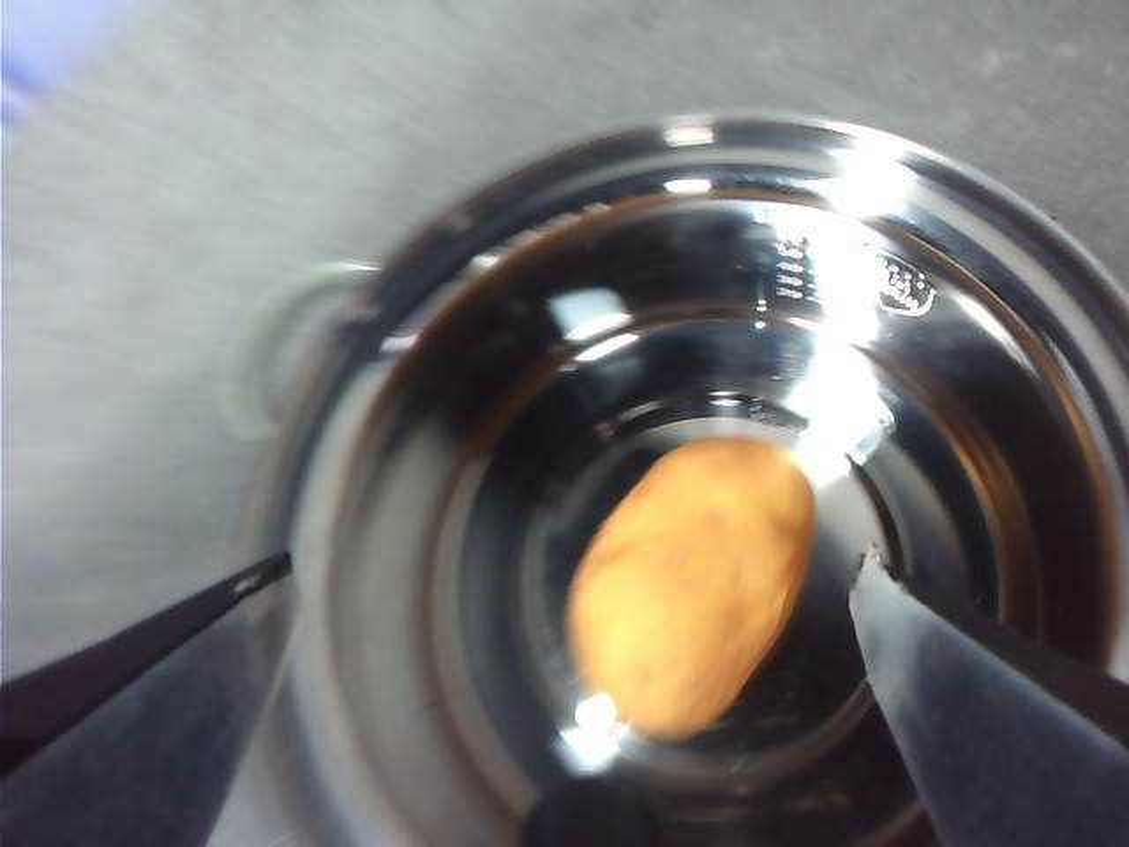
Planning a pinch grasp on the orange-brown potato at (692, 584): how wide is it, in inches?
Just about 2.3 in.
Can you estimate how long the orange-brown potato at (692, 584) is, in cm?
I make the orange-brown potato at (692, 584) about 8.8 cm.
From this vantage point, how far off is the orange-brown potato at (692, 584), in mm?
About 215 mm.
